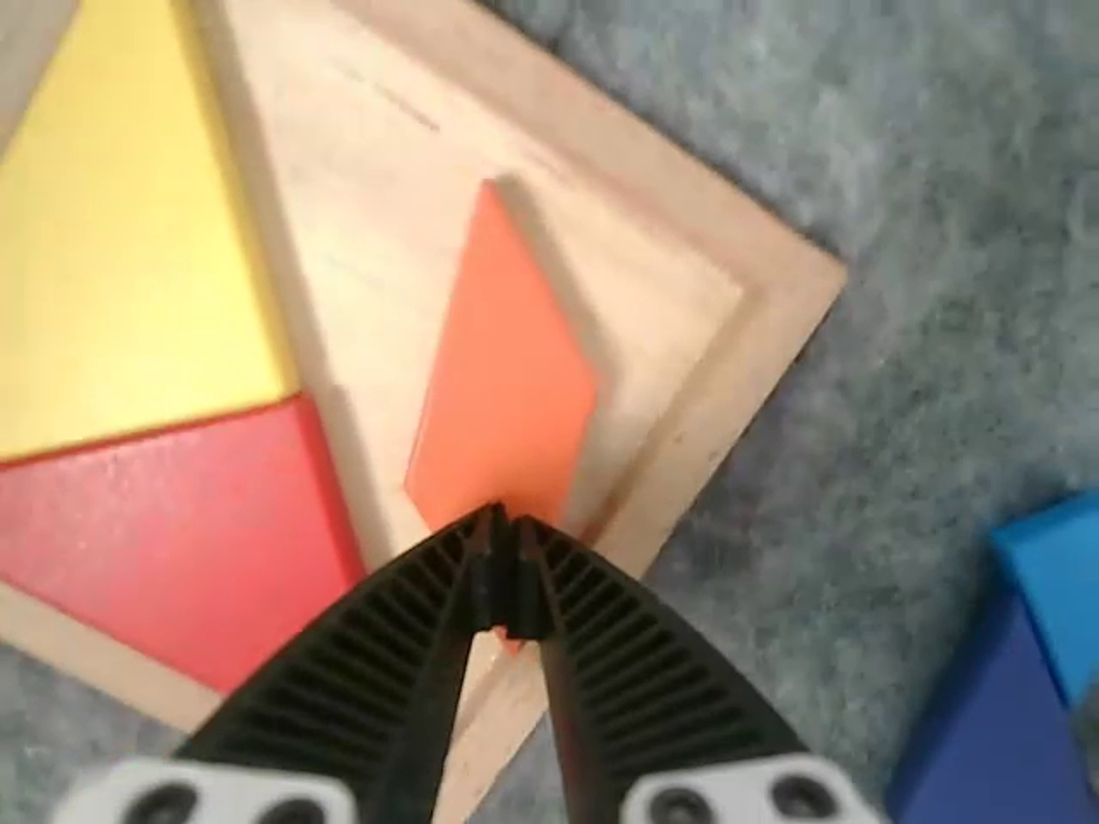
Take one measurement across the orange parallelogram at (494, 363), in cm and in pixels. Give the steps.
Actual span ≈ 2.6 cm
Edge pixels: (439, 349), (597, 390)
Apparent span = √((597 - 439)² + (390 - 349)²) = 163 px
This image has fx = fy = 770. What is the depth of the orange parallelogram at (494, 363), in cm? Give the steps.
Depth = focal length × actual span / apparent span = 770 × 2.6 / 163 = 12.3 cm
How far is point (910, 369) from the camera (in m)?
0.13
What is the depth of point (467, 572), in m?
0.11
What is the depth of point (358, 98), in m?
0.11
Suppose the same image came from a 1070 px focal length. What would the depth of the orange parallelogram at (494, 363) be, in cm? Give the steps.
Depth = focal length × actual span / apparent span = 1070 × 2.6 / 163 = 17.1 cm
